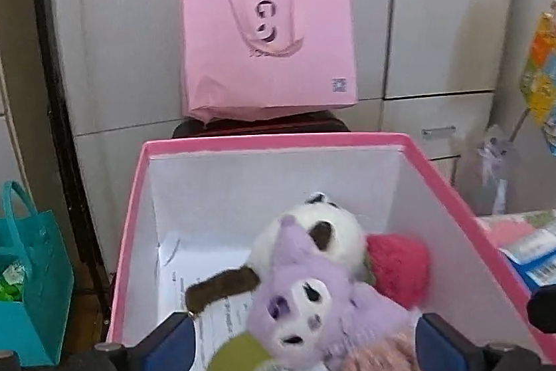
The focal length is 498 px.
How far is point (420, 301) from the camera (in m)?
0.358
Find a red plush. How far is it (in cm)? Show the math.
Position in the image: (397, 261)
Opposite edges: (368, 271), (430, 271)
Size in the image = 430 − 368 = 62 px
Actual size ≈ 4.5 cm
Depth = focal length × actual size / size in the image = 498 × 4.5 / 62 = 36.1 cm
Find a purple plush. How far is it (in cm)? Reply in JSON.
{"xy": [300, 308], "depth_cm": 30.1}
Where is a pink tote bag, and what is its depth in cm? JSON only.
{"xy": [267, 56], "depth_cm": 86.9}
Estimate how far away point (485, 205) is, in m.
1.264
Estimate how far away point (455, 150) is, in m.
1.308
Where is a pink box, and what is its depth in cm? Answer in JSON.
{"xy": [453, 222], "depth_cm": 31.1}
